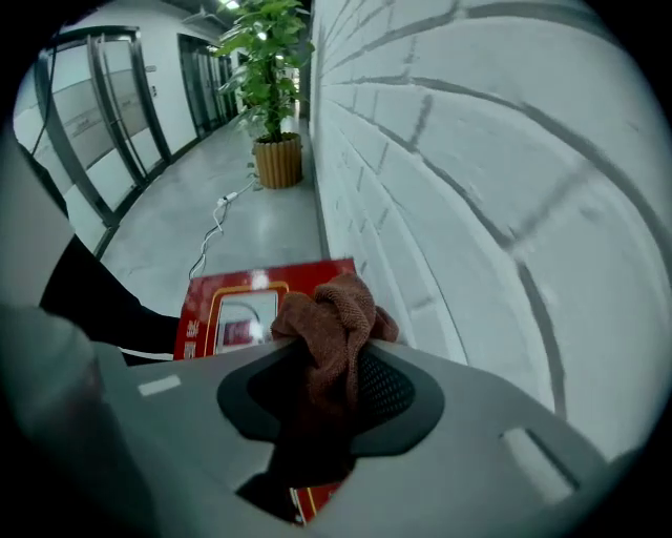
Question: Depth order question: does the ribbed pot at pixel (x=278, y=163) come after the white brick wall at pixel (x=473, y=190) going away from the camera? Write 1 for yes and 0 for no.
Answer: 1

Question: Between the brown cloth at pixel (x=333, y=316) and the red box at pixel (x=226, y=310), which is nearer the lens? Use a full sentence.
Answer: Of the red box at pixel (x=226, y=310) and the brown cloth at pixel (x=333, y=316), the camera is closer to the brown cloth.

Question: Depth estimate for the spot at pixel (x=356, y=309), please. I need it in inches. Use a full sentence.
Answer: The z-distance from the camera to the spot at pixel (x=356, y=309) is 4 inches.

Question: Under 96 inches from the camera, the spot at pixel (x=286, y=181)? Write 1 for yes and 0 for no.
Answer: 1

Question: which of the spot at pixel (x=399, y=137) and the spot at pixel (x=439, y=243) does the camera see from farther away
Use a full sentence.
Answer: Comparing the spot at pixel (x=399, y=137) with the spot at pixel (x=439, y=243), the object at greater depth is the spot at pixel (x=399, y=137).

